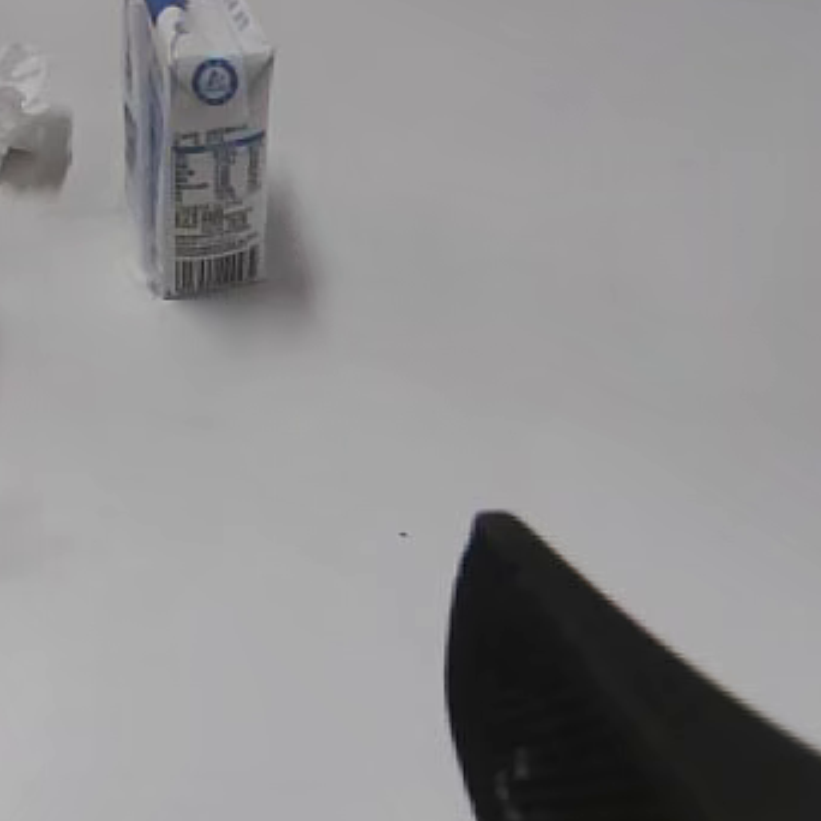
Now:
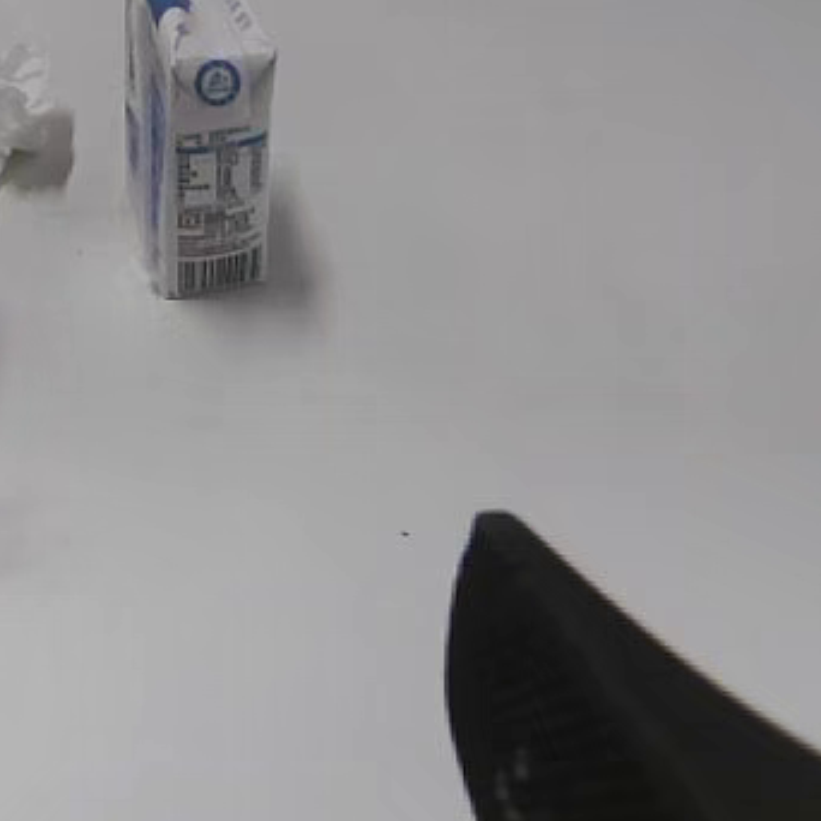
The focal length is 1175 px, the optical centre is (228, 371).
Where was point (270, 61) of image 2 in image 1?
[268, 60]
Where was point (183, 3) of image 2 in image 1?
[180, 2]
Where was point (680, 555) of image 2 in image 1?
[679, 555]
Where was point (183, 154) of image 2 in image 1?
[180, 153]
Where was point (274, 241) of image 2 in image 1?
[272, 240]
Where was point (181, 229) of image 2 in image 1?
[178, 228]
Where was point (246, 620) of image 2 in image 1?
[244, 621]
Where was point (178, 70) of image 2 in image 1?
[176, 69]
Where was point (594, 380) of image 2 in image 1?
[592, 379]
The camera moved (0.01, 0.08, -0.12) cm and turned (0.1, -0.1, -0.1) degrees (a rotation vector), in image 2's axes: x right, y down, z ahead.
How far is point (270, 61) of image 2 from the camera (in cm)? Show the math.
In image 1: (268, 60)
Lens distortion: small
Without the rotation = (268, 60) rotated by (-0.1, 0.1, 0.1) degrees = (271, 62)
Disparity in x = 271 − 270 = 1 px, too small to triangulate
Estimated depth ≈ 35.2 cm
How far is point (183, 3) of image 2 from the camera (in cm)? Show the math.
In image 1: (180, 2)
Lens distortion: small
Without the rotation = (180, 2) rotated by (-0.1, 0.1, 0.1) degrees = (183, 4)
Disparity in y = 4 − 3 = 1 px, too small to triangulate
Estimated depth ≈ 36.1 cm
